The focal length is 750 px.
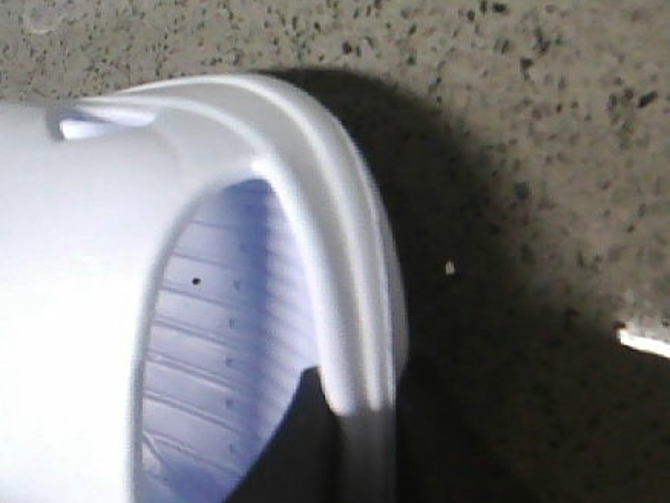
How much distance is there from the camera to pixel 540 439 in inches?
5.12

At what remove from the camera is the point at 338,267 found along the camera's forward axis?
107 mm

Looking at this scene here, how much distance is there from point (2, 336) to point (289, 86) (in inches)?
2.68

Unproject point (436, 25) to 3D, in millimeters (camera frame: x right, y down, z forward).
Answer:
(20, -45, 146)

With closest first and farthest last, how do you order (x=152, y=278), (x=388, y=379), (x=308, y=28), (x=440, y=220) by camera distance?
(x=388, y=379), (x=152, y=278), (x=440, y=220), (x=308, y=28)

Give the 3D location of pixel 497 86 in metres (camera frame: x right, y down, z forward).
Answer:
(0.030, -0.030, 0.136)

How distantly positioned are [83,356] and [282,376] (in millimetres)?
38

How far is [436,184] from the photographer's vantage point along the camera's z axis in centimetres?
14.6

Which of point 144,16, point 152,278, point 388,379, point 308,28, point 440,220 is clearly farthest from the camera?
point 144,16

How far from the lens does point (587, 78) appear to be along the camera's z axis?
4.88 inches

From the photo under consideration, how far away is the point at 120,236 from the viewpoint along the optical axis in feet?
0.42

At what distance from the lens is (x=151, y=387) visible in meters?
0.16

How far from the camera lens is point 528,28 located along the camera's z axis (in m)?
0.13

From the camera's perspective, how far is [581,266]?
12.5cm

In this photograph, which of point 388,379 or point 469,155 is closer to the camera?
point 388,379

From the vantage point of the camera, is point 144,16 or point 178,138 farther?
point 144,16

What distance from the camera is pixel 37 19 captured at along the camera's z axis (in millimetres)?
263

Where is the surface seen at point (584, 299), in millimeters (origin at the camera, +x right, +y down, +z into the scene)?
(42, 8, 124)

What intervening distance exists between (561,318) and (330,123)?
0.05 meters

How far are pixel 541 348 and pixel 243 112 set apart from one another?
0.07 meters

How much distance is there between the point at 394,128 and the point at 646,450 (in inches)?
2.99
